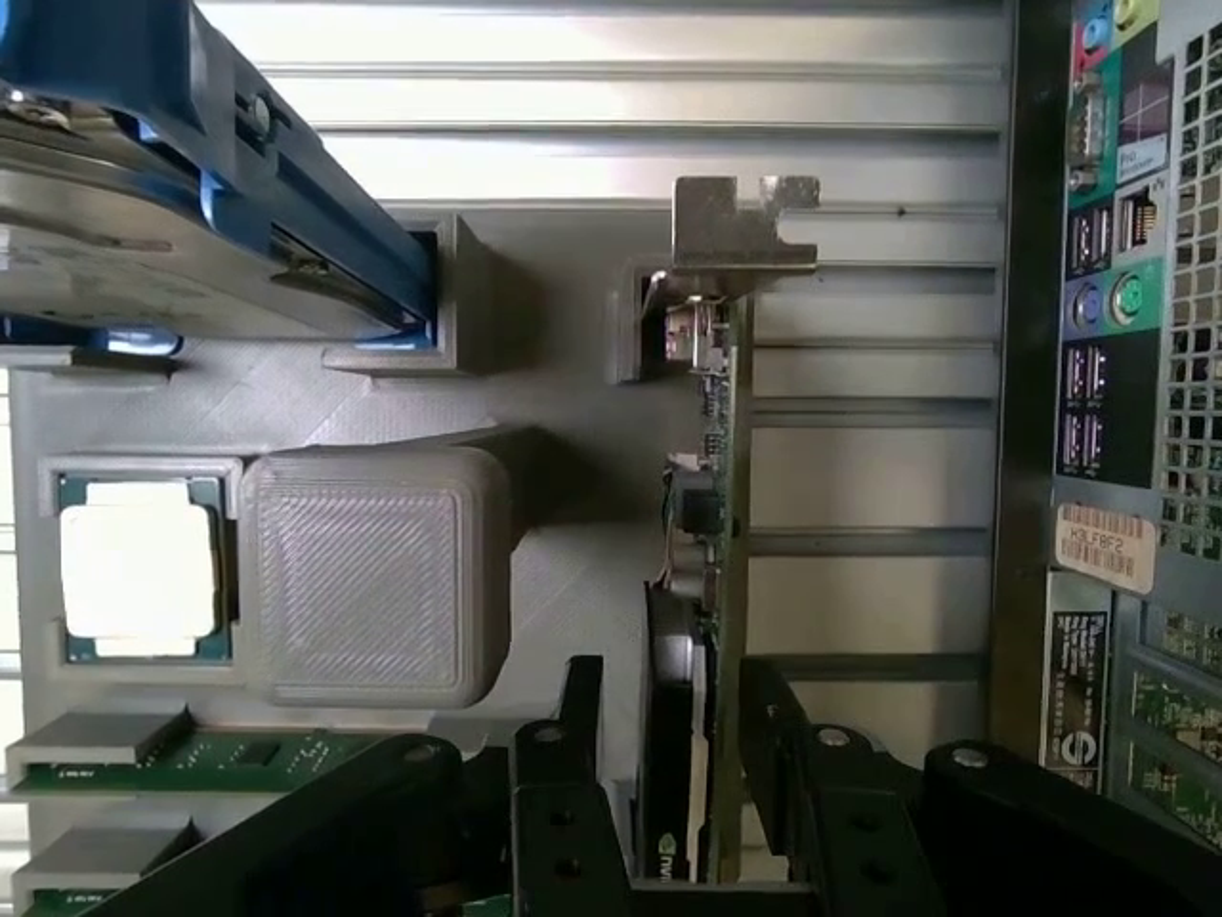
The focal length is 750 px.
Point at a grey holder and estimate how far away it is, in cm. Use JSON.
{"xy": [375, 574], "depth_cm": 8.0}
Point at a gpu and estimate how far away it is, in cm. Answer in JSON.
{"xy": [722, 499], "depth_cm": 14.5}
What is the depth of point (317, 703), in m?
0.08
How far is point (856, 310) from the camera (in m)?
0.23
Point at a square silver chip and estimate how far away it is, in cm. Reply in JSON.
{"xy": [138, 570], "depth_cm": 20.7}
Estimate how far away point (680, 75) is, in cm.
22.1
